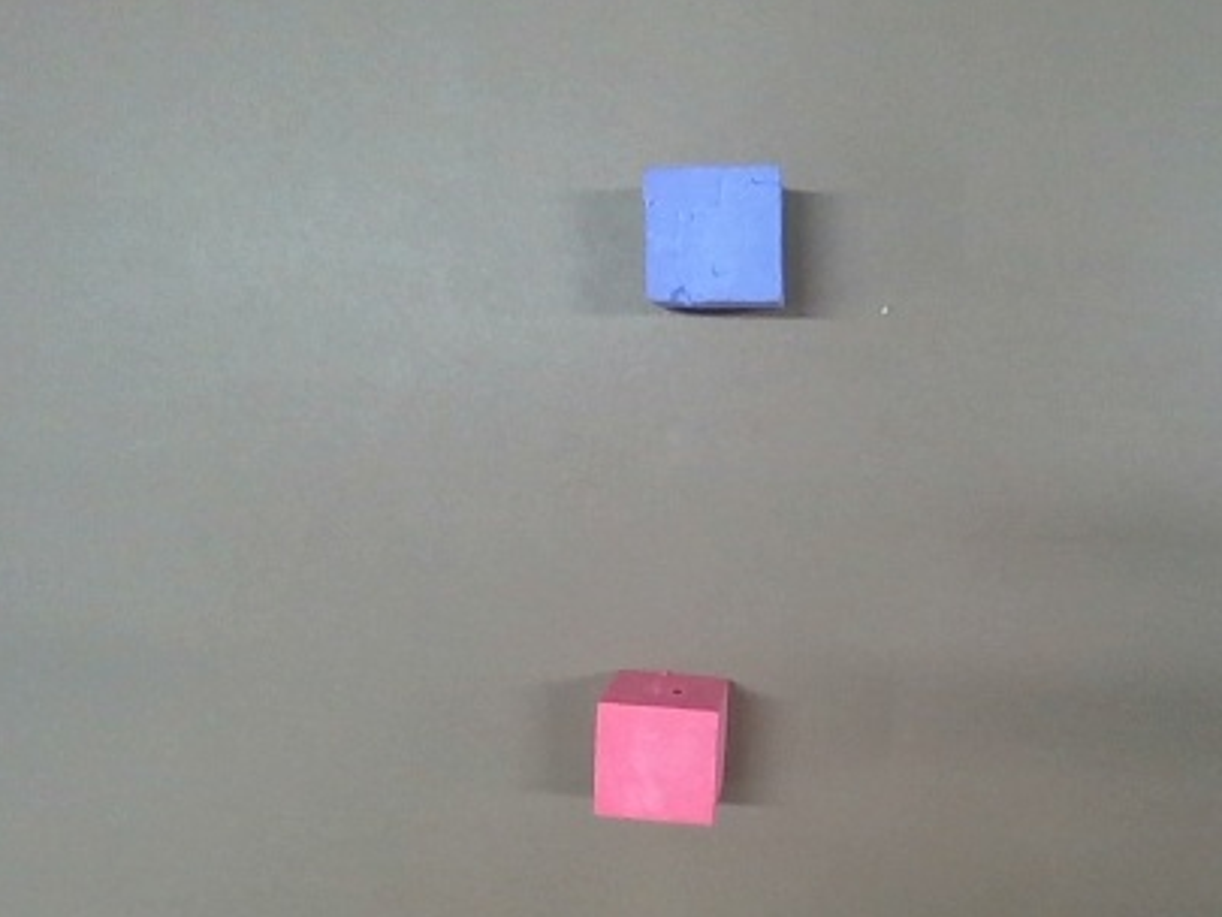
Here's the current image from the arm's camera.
Prompt: Need depth of the pinkish-red block from the camera. (Unit: millimeters) Number only.
Response: 569

Prompt: need width of the pinkish-red block
(Unit: millimeters) Number only.
Response: 62

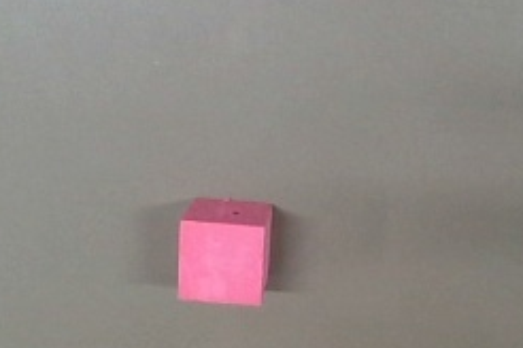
Prompt: Need depth of the pinkish-red block from the camera. (Unit: millimeters) Number only.
Response: 573

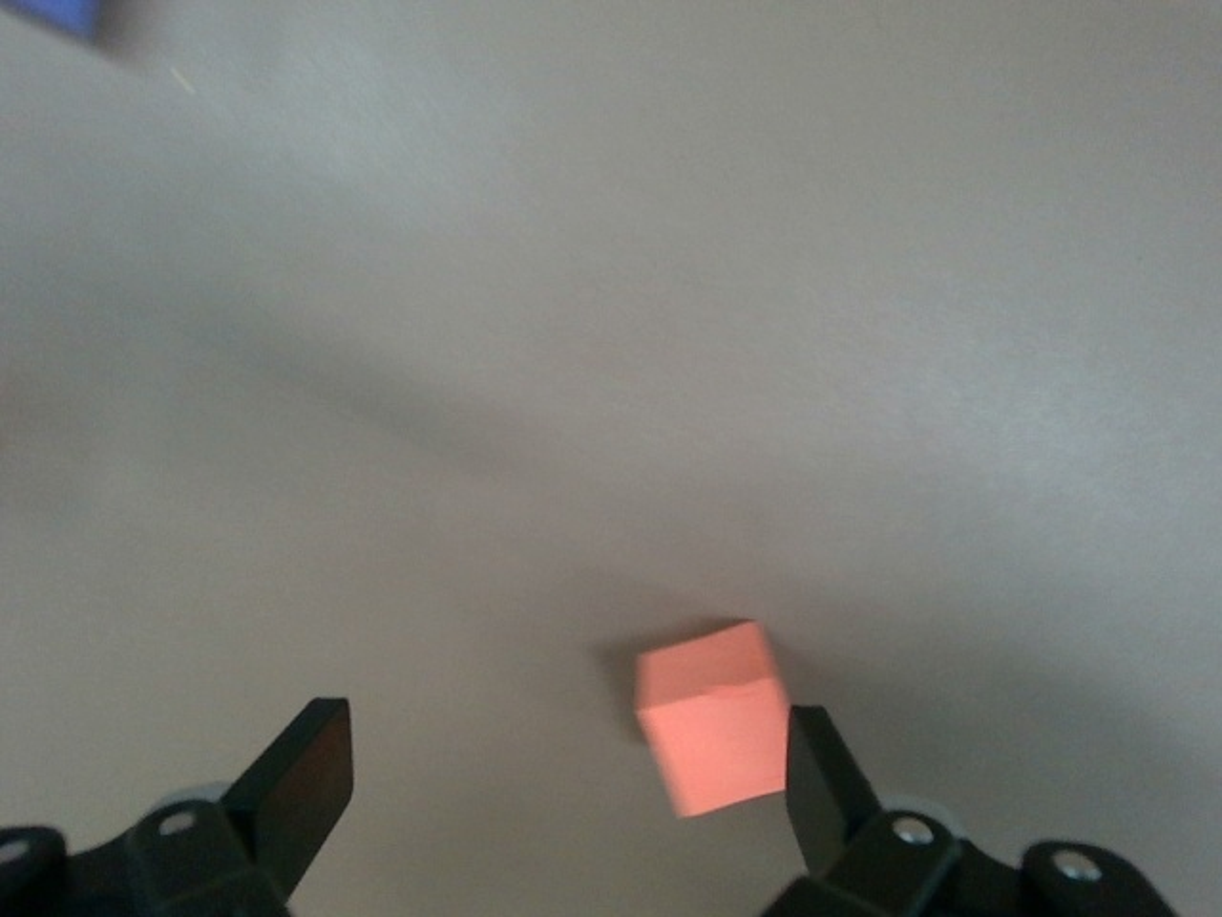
Prompt: Need depth of the orange block from the camera. (Unit: millimeters) Number only.
Response: 330

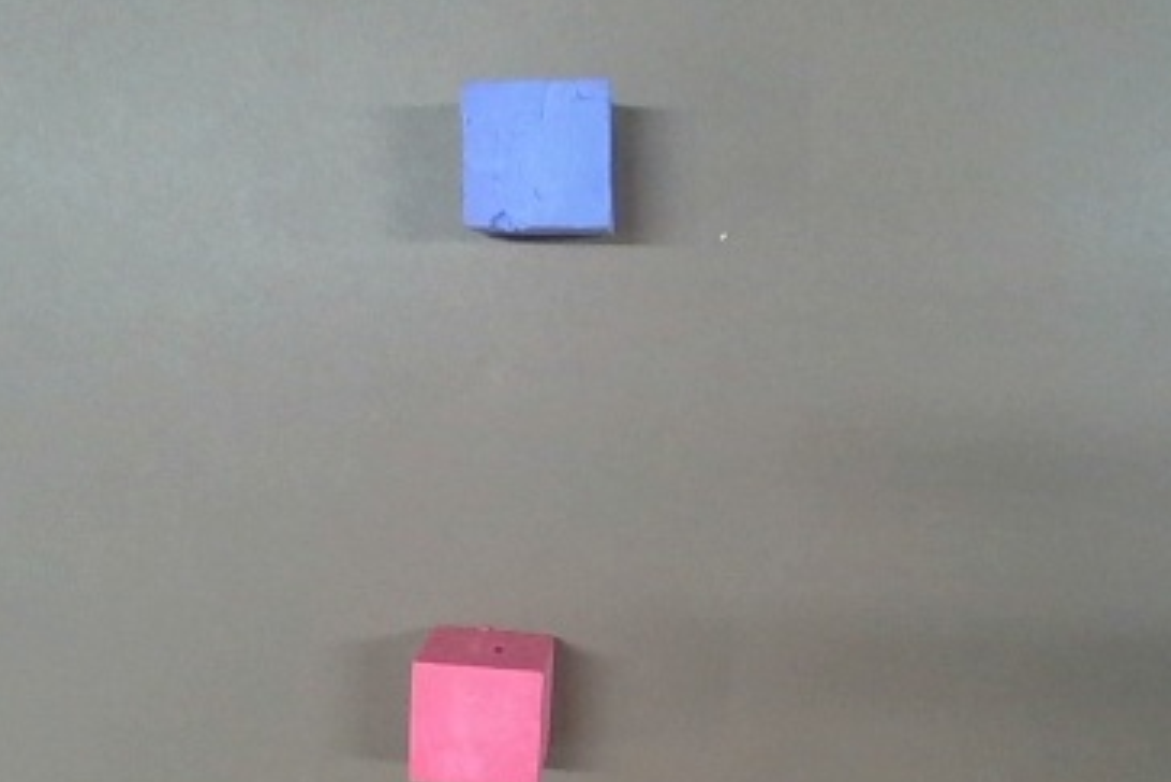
Prompt: Need depth of the pinkish-red block from the camera. (Unit: millimeters) Number only.
Response: 562

